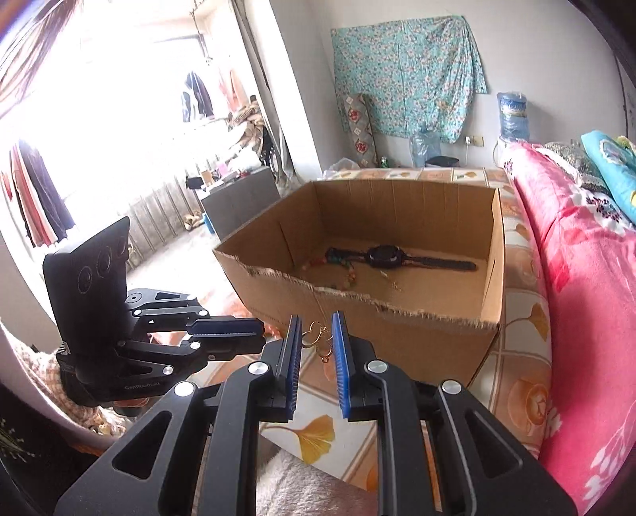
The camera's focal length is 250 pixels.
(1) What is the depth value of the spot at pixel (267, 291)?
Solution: 25.6 cm
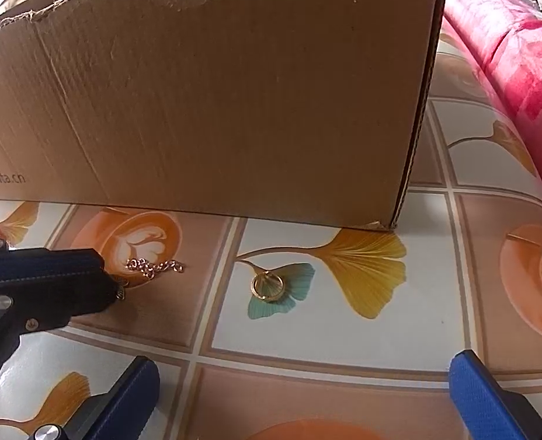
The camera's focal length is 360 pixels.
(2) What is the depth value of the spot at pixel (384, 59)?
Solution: 9.3 cm
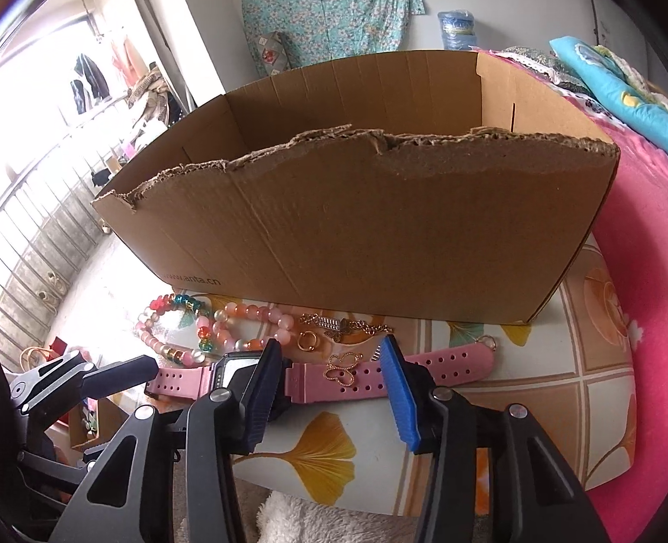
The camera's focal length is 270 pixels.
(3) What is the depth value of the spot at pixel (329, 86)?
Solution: 23.7 cm
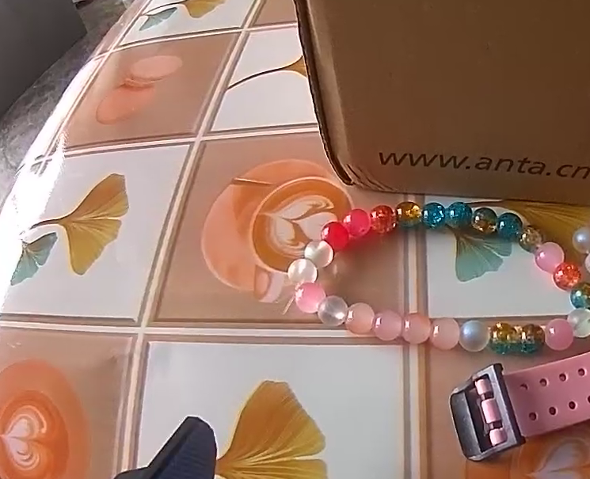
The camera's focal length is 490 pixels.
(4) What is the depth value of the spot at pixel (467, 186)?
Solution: 17.1 cm
